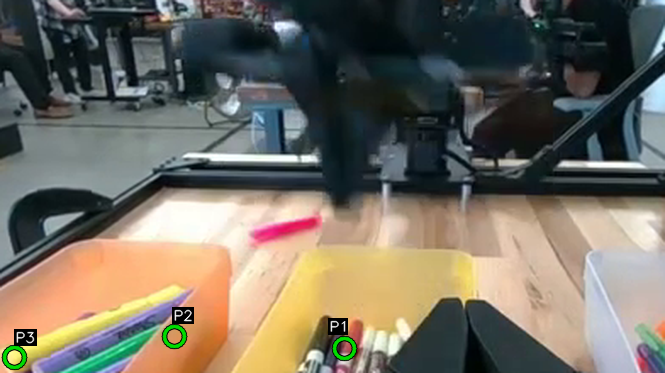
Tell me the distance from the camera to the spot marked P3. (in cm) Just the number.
36.9
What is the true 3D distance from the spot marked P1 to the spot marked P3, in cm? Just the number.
20.7
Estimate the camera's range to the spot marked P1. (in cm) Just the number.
38.6
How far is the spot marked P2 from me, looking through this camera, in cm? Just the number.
34.7
